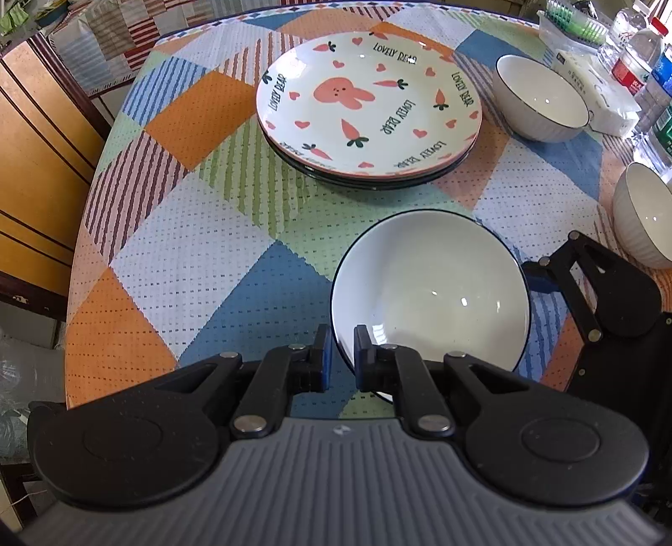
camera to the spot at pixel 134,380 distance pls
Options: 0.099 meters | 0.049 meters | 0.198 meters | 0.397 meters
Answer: 0.198 meters
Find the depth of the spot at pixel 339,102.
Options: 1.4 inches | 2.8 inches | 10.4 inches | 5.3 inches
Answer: 10.4 inches
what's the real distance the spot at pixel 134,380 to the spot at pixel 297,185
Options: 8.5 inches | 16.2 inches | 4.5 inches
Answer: 8.5 inches
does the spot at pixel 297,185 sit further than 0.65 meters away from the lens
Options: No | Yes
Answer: No
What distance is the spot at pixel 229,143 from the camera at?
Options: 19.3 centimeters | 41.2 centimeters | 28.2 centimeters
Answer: 28.2 centimeters
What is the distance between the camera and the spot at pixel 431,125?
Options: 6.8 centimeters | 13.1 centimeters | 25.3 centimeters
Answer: 25.3 centimeters
